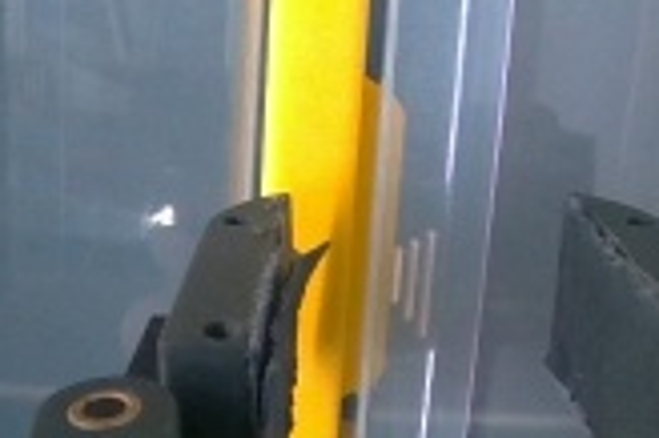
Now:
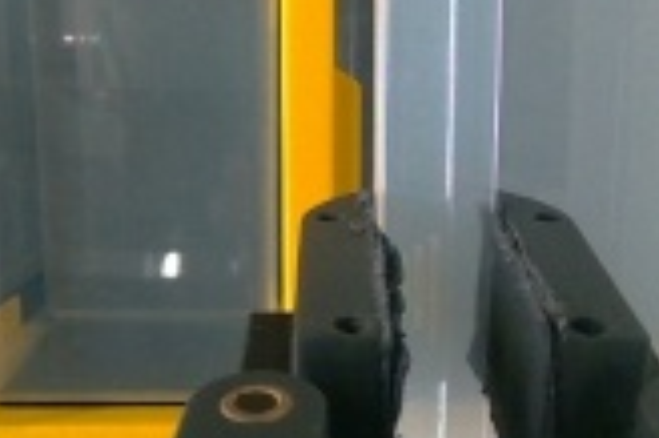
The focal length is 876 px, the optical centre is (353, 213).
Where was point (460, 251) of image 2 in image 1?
moved
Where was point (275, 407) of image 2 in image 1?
on the gripper
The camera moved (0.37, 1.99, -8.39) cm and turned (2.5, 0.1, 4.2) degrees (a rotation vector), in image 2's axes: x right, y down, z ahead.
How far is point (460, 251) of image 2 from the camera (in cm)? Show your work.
Same point in image 1: it moved, so can't triangulate
Estimated depth: about 9.4 cm
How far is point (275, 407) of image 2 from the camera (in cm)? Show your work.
Same point in image 1: it moves with the camera, so can't triangulate
Estimated depth: about 7.3 cm
